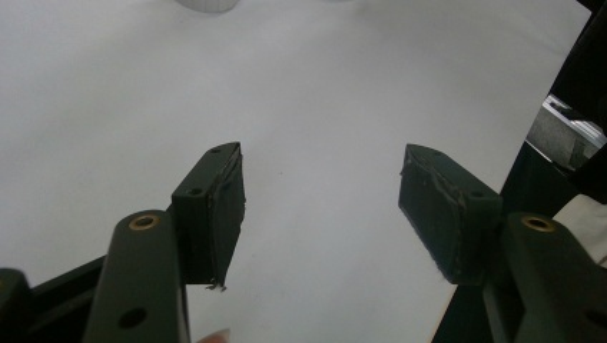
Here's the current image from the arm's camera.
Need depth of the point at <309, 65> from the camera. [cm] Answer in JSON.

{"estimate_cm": 25.6}

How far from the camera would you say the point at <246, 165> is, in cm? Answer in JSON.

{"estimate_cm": 20.4}

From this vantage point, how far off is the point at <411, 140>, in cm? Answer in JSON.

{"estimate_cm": 25.2}

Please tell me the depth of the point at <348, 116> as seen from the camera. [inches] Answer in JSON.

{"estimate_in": 9.6}

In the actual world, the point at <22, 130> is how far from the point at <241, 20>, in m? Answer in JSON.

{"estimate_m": 0.169}

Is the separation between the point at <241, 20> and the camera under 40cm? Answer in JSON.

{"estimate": true}

